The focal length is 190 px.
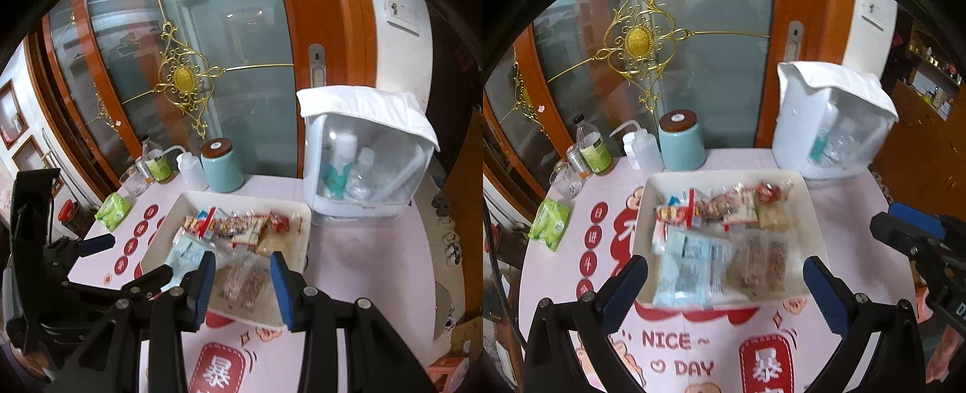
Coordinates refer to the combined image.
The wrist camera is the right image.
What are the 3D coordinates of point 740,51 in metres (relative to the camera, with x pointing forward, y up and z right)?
(0.317, 0.349, 0.038)

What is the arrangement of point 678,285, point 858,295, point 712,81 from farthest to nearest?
point 712,81 > point 678,285 > point 858,295

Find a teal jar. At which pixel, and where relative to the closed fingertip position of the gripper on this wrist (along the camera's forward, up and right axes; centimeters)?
[681, 140], offset (25.2, 17.3, -9.1)

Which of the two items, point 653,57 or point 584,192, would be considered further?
point 584,192

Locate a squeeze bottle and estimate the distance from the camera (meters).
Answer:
(641,151), 0.390 meters

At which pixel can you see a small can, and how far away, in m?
[577, 160], 0.399 m

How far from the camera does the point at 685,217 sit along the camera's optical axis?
1.116 feet

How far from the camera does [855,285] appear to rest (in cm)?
30.5

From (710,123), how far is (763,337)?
532 millimetres

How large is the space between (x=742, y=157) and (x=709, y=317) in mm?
403

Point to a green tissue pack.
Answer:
(549, 223)

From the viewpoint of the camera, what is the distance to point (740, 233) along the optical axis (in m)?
0.339

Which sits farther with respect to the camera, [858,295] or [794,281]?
[794,281]

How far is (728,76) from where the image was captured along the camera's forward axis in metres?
0.375

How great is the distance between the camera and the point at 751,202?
0.368 metres

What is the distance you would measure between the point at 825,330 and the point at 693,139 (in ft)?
1.617

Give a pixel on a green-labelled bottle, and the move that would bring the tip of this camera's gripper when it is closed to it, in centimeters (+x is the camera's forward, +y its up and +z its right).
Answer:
(593, 145), offset (24.7, 18.7, -33.4)

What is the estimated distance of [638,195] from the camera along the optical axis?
429mm

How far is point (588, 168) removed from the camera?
1.451 ft

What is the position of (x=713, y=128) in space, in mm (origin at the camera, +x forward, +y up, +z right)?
(513, 220, -28)

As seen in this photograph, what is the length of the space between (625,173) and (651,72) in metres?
0.282

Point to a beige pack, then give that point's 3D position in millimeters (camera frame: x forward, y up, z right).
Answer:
[773,216], at (357, -24, 99)

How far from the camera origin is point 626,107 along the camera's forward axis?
40.5cm
